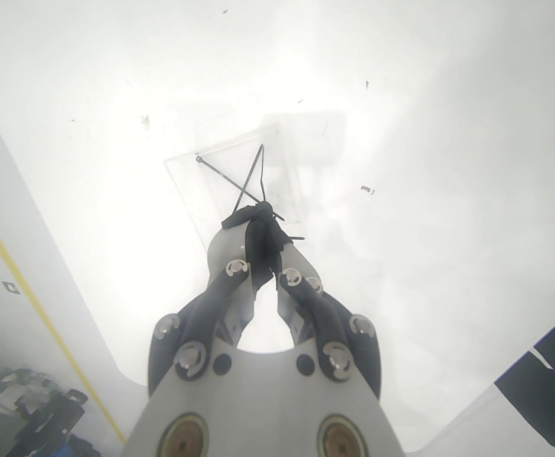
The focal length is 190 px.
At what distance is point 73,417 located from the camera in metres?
2.58

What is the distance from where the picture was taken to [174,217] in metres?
0.22

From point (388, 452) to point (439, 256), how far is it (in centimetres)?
19.6

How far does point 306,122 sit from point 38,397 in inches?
179.55

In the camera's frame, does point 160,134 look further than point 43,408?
No

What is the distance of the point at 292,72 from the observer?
145 millimetres

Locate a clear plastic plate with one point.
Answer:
[187, 190]

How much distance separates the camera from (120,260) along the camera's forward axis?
26.8cm

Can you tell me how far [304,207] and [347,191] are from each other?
4.1cm

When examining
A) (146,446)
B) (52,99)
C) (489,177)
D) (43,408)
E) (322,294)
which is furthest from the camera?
(43,408)

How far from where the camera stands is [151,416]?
0.157ft

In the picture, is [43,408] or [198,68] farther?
[43,408]

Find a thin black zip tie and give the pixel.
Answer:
(221, 174)

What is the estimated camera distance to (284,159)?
17.3 centimetres

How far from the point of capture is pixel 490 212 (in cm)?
15.9

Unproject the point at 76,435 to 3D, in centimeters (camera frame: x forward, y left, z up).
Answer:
(324.3, 318.7, -350.1)

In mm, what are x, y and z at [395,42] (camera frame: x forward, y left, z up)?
(128, -84, 122)

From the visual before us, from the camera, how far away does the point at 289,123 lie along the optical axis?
0.524ft

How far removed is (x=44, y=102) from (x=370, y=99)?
11.81 inches
